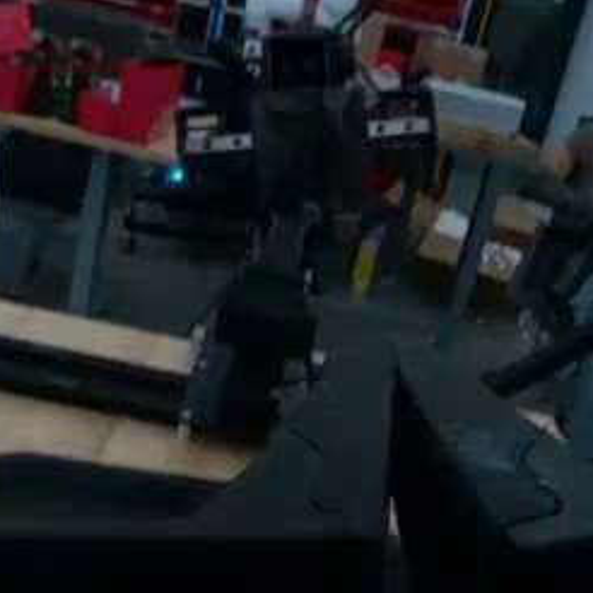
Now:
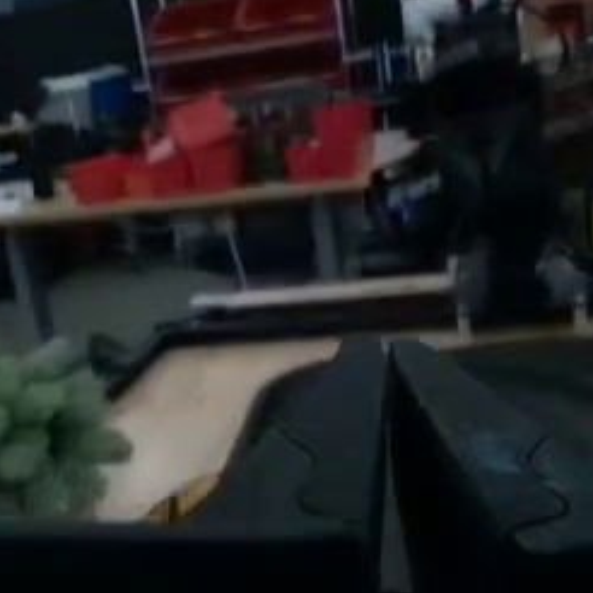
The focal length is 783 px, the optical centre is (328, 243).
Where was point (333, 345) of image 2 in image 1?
[45, 420]
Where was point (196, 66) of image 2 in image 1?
out of view
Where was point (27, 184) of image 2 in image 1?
out of view
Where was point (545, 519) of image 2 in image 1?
on the gripper
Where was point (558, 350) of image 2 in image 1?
hidden
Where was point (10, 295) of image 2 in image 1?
out of view
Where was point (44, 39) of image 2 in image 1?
out of view
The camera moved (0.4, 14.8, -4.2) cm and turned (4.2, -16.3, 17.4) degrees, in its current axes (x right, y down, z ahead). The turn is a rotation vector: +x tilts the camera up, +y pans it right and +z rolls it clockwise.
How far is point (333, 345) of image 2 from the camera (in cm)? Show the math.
Match in image 1: (45, 420)
Lens distortion: small
With the camera's turn undone = (45, 420) rotated by (-4.2, 16.3, -17.4) degrees = (344, 513)
Disparity in y = 513 − 345 = 168 px
Pixels from centre = 513 − 243 = 270 px
Depth = (focal length × move down − pixels from centre × move ahead) / disparity = (783 × 14.8 − 270 × (-4.2)) / 168 = (11588.4 − (-1134)) / 168 = 12722.4 / 168 = 75.7 cm
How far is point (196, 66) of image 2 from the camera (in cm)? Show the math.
Match in image 1: out of view, so can't triangulate
Depth ≈ 478.3 cm
